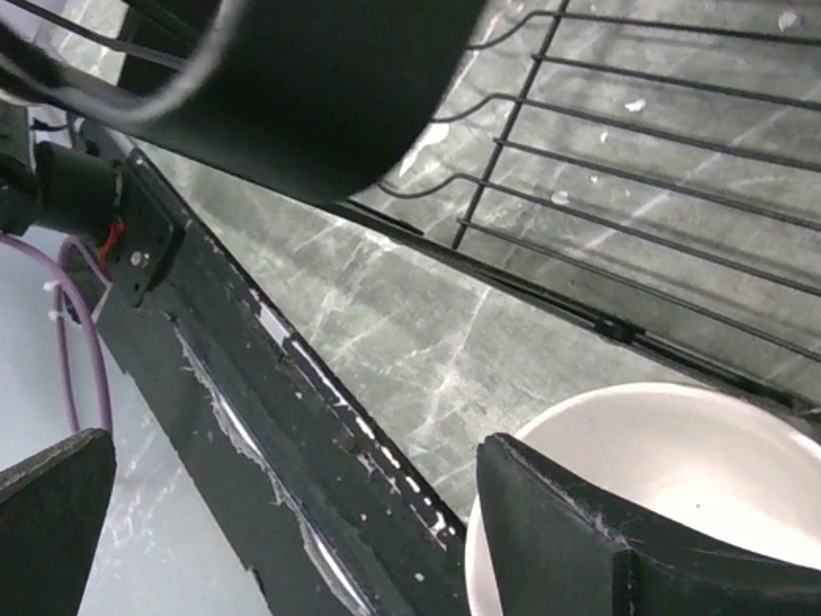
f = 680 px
I need to know whether the white bowl at (671, 444) is less than 300 millimeters from the hand's fingertips.
A: No B: Yes
B
